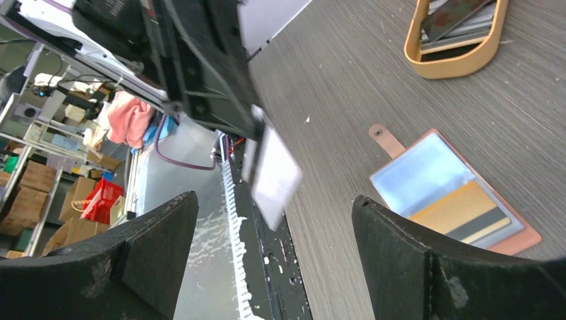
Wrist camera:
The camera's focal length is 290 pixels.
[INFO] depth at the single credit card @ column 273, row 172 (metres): 0.18
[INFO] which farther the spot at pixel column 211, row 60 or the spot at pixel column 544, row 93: spot at pixel column 544, row 93
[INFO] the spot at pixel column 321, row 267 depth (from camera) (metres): 0.40
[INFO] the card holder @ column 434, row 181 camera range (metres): 0.33
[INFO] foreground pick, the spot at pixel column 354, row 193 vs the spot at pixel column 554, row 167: spot at pixel column 554, row 167
